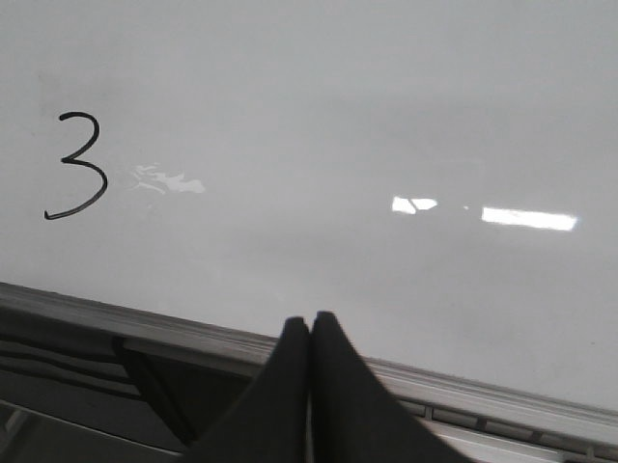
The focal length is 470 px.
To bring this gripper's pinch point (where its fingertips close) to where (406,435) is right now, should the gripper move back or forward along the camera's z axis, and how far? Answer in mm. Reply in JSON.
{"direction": "back", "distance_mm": 50}

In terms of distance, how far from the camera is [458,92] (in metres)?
0.251

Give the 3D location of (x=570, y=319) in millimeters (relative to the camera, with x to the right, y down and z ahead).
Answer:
(134, 51, 249)

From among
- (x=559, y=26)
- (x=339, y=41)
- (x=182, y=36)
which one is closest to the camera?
(x=559, y=26)

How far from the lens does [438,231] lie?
26.2 cm

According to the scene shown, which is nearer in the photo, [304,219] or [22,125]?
[304,219]

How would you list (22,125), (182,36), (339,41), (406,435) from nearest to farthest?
(406,435) → (339,41) → (182,36) → (22,125)

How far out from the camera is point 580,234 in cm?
24.2

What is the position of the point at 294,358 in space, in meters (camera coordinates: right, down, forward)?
(-0.003, 0.026, 0.091)

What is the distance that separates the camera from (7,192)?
0.347 meters

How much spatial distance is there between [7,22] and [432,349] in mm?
355

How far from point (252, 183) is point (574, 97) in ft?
0.588

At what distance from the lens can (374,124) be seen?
26.5cm

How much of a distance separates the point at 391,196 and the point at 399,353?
9.3 centimetres

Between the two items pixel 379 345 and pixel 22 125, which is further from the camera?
pixel 22 125

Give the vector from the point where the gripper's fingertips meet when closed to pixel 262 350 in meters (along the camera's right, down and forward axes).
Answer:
(-0.033, 0.050, 0.183)

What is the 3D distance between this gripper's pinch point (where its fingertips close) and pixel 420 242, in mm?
162

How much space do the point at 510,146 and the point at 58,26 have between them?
0.295m

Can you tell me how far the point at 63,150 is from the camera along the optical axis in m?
0.328

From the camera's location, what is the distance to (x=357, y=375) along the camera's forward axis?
3.34 inches

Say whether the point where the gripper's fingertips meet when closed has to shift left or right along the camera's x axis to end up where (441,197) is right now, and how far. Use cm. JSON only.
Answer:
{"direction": "right", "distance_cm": 7.0}

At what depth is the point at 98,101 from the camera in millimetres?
315

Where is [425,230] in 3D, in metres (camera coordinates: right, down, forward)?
(0.063, 0.005, 0.264)

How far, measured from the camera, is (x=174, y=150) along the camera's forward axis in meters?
0.304

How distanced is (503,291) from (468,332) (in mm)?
30

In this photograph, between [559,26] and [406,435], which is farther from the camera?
[559,26]

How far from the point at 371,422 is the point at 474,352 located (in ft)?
0.708
